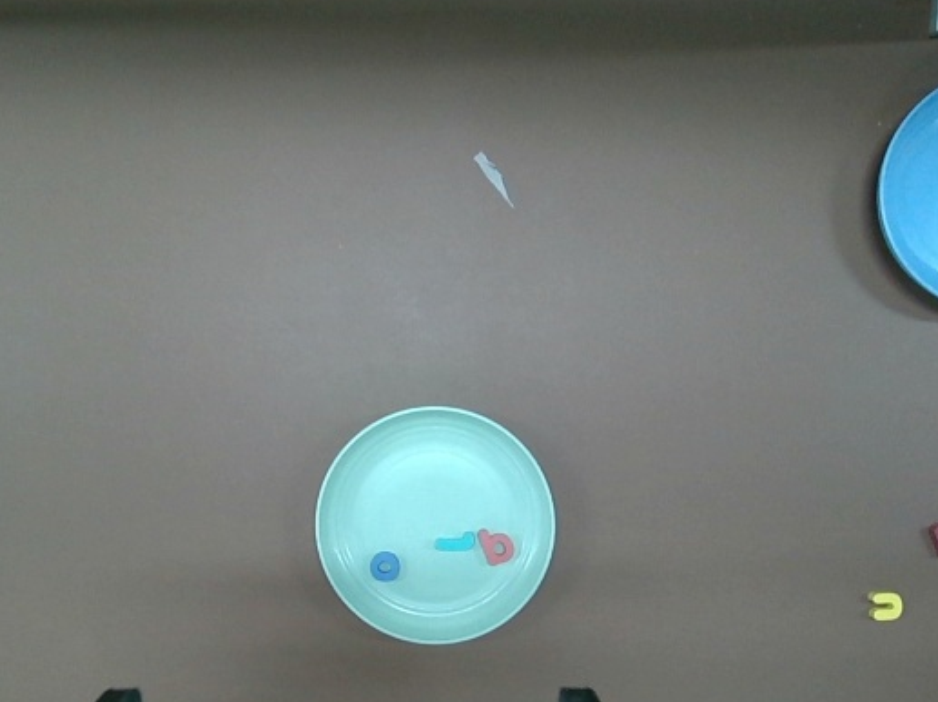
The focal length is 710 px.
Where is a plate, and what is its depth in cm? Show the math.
Location: (434, 512)
Edges: (316, 525), (554, 525)
Apparent span = 554 - 316 = 238 px
True span ~ 19.7 cm
Depth = focal length * true span / apparent span = 710 * 19.7 / 238 = 58.8 cm
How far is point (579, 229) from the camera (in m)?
0.59
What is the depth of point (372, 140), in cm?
59.5
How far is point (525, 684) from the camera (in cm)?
60.8
